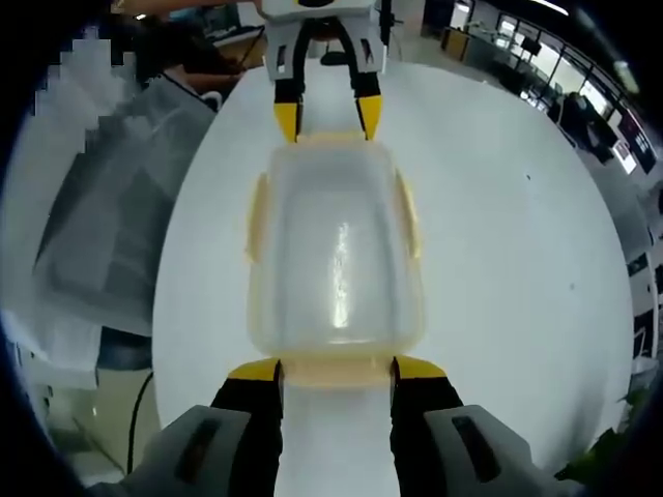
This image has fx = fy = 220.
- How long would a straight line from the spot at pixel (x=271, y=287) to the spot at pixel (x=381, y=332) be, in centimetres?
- 10.4 centimetres
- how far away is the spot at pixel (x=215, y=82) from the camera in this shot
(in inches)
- 22.3 inches
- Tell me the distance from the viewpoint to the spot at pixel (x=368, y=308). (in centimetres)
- 18.1 centimetres
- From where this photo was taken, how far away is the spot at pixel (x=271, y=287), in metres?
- 0.189 metres
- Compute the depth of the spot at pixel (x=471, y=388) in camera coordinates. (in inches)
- 6.3 inches
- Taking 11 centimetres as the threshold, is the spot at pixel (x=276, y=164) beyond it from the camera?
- yes
